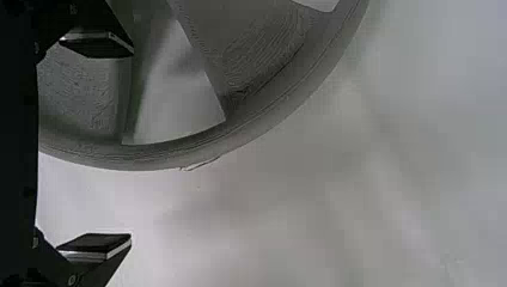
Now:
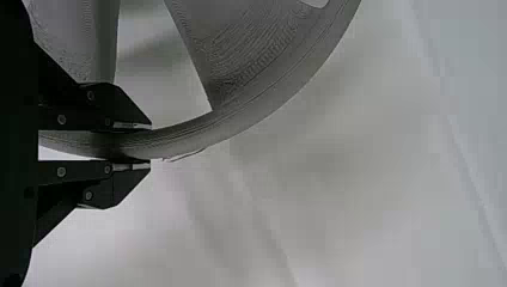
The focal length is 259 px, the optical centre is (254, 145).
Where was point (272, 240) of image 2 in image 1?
out of view
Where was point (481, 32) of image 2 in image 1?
out of view
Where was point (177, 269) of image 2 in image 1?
out of view
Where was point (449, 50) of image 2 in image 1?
out of view
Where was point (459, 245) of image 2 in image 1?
out of view
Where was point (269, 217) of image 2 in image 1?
out of view
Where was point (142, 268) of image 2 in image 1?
out of view
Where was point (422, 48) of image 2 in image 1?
out of view
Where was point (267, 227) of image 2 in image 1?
out of view
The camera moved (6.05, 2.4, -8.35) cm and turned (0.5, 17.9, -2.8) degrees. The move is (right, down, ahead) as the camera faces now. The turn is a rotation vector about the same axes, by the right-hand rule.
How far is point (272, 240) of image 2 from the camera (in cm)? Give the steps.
In image 1: out of view, so can't triangulate
Depth by eye ≈ 28.3 cm
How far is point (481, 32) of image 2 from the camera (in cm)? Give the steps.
In image 1: out of view, so can't triangulate
Depth by eye ≈ 35.0 cm
